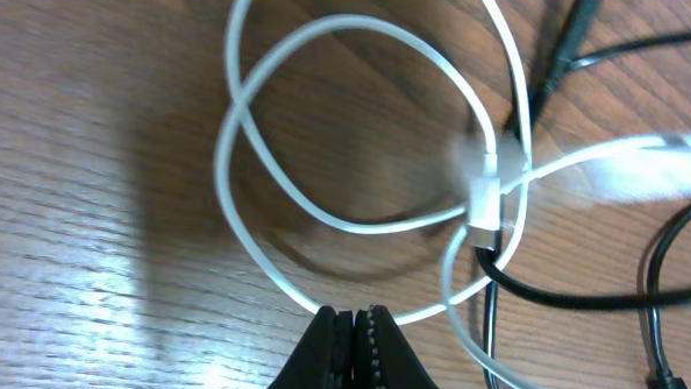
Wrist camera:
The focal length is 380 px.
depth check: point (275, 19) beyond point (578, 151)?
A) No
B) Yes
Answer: A) No
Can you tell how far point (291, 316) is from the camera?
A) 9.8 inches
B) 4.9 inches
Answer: B) 4.9 inches
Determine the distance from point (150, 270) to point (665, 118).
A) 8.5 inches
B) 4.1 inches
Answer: A) 8.5 inches
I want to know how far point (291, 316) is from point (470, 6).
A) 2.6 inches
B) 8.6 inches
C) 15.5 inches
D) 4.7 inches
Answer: D) 4.7 inches
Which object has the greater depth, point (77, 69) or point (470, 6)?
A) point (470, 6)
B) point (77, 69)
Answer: A) point (470, 6)
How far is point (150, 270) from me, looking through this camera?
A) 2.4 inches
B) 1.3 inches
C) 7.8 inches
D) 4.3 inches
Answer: D) 4.3 inches
